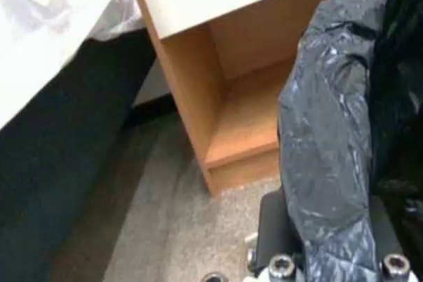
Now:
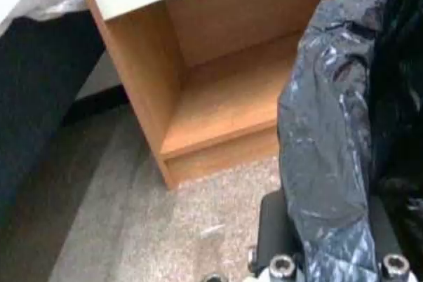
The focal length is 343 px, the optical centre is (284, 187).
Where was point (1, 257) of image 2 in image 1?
[57, 258]
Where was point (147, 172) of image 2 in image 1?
[190, 181]
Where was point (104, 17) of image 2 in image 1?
[159, 36]
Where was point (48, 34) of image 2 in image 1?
[109, 53]
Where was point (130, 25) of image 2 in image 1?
[180, 42]
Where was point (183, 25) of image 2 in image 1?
[224, 40]
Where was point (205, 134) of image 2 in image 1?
[247, 144]
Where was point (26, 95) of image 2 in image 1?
[91, 109]
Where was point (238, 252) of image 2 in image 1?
hidden
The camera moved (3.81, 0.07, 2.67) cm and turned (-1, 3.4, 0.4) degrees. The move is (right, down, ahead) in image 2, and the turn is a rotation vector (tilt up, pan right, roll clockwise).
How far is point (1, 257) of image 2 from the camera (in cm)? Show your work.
Same point in image 1: (57, 258)
Lens distortion: small, but non-square pixels can throw off triangulation
Depth: about 71.8 cm
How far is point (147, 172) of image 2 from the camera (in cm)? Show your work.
Same point in image 1: (190, 181)
Lens distortion: small
Corrected for the turn = (190, 181) rotated by (1, -3.4, -0.4) degrees = (168, 176)
Shift in x = 168 - 147 = 21 px
Pixels from centre = 168 - 284 = -116 px
Depth = (focal length * move right - pixels from centre * move ahead) / shift = (343 * 3.81 - (-116) * 2.67) / 21 = (1306.83 - (-309.72)) / 21 = 1616.55 / 21 = 77.0 cm
